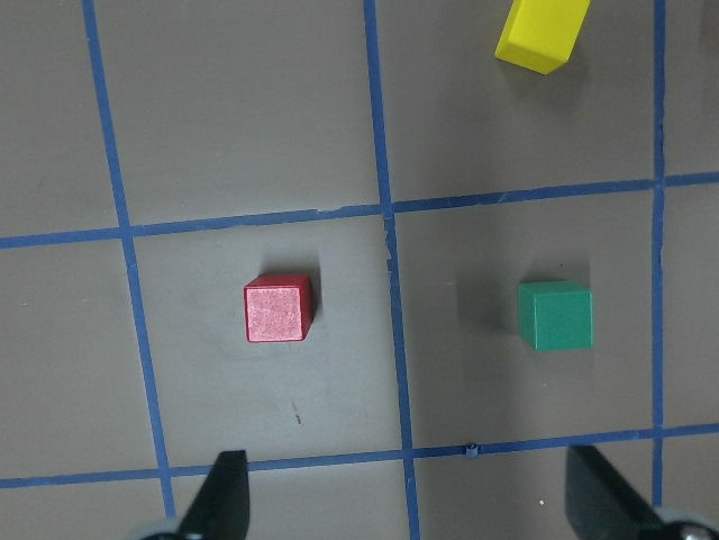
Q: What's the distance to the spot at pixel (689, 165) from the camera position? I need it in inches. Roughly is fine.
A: 18
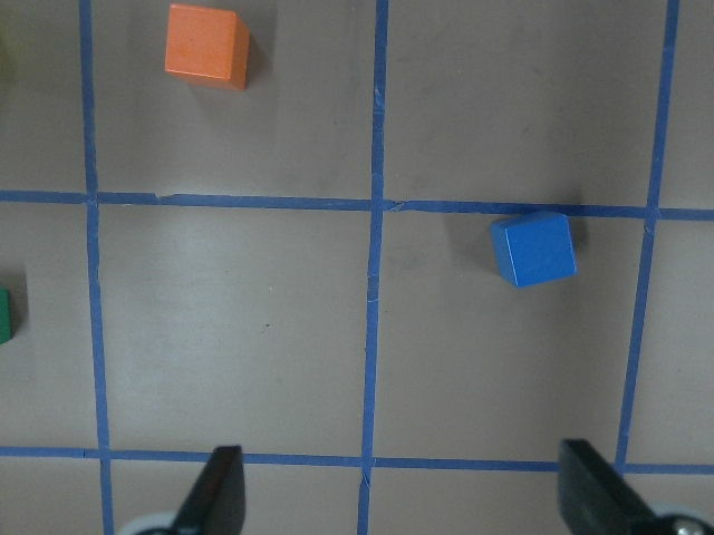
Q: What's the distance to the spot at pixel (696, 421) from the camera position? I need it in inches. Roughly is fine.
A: 19
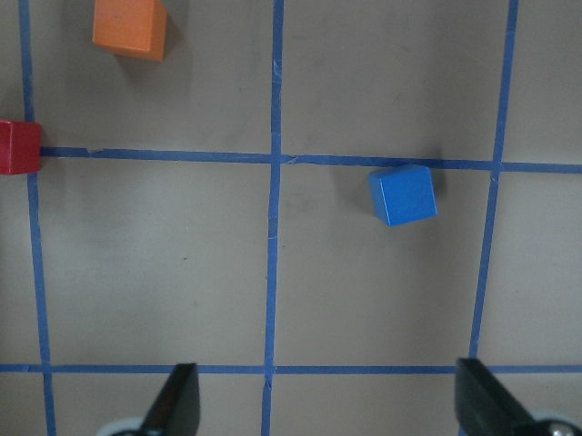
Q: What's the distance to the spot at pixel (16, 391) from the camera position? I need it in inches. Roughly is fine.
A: 19
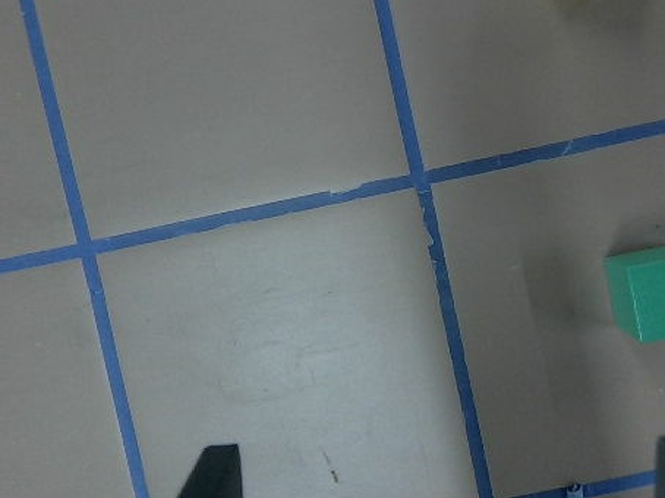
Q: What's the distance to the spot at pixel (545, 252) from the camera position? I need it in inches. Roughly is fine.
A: 18
